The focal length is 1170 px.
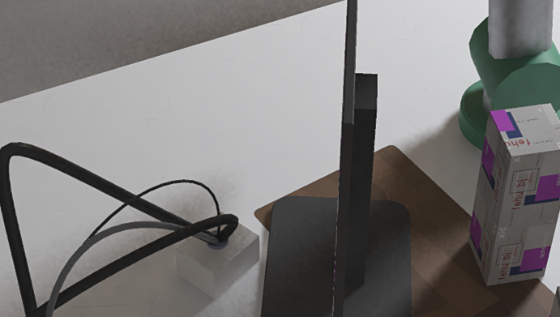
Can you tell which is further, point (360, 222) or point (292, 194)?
point (292, 194)

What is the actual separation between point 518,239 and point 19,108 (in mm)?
693

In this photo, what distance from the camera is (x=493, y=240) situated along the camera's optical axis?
1.306 meters

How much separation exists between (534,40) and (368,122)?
1.102ft

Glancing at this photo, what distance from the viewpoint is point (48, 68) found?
269.7 centimetres

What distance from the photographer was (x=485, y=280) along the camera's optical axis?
53.57 inches

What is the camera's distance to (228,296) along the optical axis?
1348 mm

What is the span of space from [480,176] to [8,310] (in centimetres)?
55.7

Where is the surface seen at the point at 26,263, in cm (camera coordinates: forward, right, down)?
(113.4, -24.5, 10.1)

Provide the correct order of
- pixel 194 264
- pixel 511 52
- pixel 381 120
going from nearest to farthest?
pixel 194 264 < pixel 511 52 < pixel 381 120

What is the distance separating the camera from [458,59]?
5.425 ft

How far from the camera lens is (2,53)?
8.981 ft

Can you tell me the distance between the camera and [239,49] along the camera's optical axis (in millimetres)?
1669

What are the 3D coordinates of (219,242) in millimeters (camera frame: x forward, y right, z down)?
(1338, -69, 95)

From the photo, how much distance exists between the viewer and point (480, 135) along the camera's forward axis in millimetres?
1502

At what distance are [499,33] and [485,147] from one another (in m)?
0.187

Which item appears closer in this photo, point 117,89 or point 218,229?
point 218,229

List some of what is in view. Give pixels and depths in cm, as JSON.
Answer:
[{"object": "box", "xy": [519, 193], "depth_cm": 125.3}, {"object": "monitor", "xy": [314, 237], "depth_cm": 139.9}]
